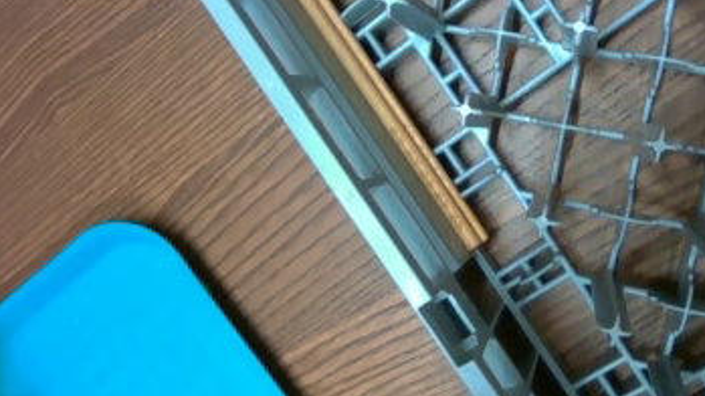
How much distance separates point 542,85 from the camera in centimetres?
33.2

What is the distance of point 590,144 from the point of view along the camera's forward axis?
1.074ft

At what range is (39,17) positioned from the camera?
426mm

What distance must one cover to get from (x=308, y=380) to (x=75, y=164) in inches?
7.69

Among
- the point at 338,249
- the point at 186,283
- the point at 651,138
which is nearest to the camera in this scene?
the point at 651,138

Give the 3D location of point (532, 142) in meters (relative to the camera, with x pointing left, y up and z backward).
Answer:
(-0.095, 0.029, -0.337)

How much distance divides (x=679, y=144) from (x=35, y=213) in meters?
0.39

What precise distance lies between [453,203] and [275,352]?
149 millimetres

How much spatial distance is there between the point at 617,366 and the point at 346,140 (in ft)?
0.63

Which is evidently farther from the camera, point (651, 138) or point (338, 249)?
point (338, 249)

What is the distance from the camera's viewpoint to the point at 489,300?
0.34m

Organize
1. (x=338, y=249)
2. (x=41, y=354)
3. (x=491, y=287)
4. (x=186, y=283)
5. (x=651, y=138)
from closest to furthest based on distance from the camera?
(x=651, y=138) → (x=491, y=287) → (x=338, y=249) → (x=186, y=283) → (x=41, y=354)

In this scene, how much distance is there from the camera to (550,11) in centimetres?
32.3

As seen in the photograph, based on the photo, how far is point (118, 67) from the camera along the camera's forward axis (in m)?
0.41

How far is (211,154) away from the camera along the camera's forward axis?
0.40m

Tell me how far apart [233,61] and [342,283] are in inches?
5.51

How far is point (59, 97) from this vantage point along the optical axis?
1.407 feet

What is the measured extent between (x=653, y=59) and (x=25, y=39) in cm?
36.4

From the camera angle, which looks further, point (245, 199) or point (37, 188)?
point (37, 188)

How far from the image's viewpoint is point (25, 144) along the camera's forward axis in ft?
1.45

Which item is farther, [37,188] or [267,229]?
[37,188]

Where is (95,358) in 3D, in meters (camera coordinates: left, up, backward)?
(0.164, -0.105, -0.444)

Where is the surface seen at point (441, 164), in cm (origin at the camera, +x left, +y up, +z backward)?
(-4.8, 1.7, -34.3)
